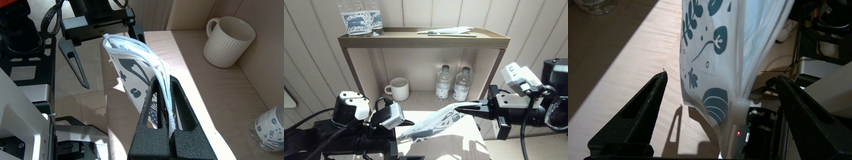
Find the distance between the surface at (207, 100) and the camera. (in centimeters) Answer in JSON. Answer: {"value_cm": 36.1}
Range to the surface at (235, 120) in centimeters? Answer in JSON. Answer: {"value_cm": 33.8}
How far is the surface at (78, 102) from the surface at (235, 120) in centimeters? Answer in JSON. Answer: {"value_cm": 105.4}
Can you tell me which is farther away, the surface at (78, 102) or the surface at (49, 84)? Answer in JSON. Answer: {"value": "surface at (78, 102)"}
If I drew a straight line from the surface at (207, 100) to the surface at (29, 97), how long would it be in centimeters? Answer in JSON. Answer: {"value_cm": 43.2}
